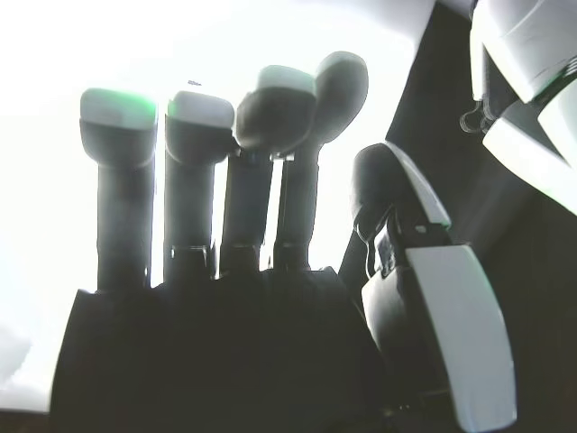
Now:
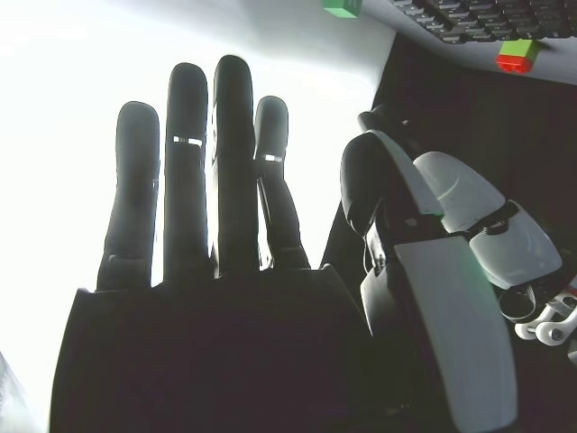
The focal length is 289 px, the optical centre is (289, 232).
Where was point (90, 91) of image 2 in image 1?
[106, 70]
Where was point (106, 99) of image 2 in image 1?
[121, 78]
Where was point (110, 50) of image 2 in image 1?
[123, 31]
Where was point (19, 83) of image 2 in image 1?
[42, 63]
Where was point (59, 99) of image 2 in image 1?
[77, 78]
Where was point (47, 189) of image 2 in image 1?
[68, 164]
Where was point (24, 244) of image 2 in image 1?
[49, 216]
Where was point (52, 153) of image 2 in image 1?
[73, 130]
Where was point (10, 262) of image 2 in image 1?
[36, 233]
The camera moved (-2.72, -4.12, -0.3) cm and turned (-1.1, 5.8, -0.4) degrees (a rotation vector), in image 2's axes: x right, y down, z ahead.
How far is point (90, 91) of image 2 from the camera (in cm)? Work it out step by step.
In image 1: (106, 70)
Lens distortion: too large to triangulate
Depth by eye ≈ 28.2 cm
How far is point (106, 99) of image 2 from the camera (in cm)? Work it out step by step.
In image 1: (121, 78)
Lens distortion: too large to triangulate
Depth by eye ≈ 29.3 cm
